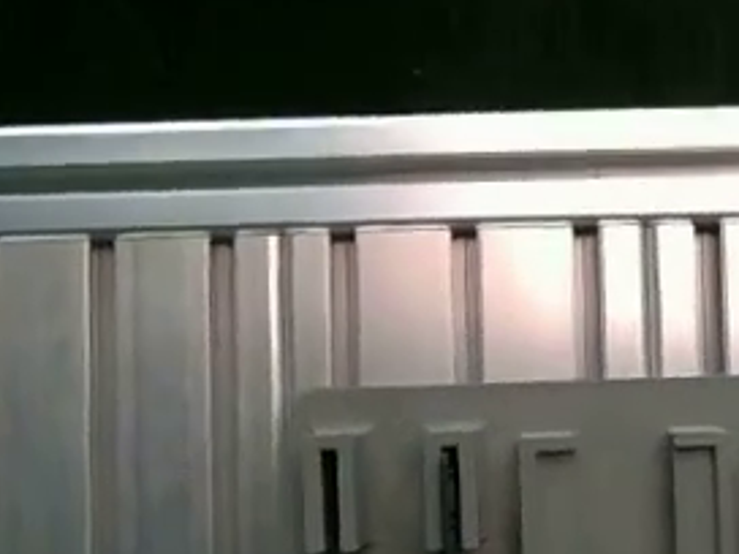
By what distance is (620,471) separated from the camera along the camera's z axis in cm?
33.1

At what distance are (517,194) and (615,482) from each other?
3.89 inches

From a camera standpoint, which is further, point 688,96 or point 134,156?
point 688,96

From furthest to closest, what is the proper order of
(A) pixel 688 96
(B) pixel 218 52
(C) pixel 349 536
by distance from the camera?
(B) pixel 218 52 → (A) pixel 688 96 → (C) pixel 349 536

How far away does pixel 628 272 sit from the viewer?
34.7cm

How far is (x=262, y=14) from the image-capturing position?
4.091 feet

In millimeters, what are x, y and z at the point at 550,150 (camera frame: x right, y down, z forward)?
(59, -41, 353)

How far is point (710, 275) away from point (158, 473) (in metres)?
0.19

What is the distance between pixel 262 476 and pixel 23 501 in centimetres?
7.8

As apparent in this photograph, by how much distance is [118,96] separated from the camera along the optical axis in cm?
125.2

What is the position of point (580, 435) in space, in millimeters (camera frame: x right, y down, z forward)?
(67, 50, 334)

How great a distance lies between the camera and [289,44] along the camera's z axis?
4.059 ft

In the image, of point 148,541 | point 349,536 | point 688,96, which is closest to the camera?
point 349,536

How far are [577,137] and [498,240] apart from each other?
43 millimetres

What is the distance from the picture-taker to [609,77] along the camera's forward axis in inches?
46.63

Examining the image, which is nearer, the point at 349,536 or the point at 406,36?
the point at 349,536

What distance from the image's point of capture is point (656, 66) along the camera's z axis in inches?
46.46

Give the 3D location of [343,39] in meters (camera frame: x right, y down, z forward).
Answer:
(-0.026, -0.261, 1.230)

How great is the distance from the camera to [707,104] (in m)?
1.17

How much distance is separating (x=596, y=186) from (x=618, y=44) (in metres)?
0.89

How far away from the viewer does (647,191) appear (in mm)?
350

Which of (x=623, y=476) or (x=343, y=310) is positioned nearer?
(x=623, y=476)

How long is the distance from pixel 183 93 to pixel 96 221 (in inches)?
35.40
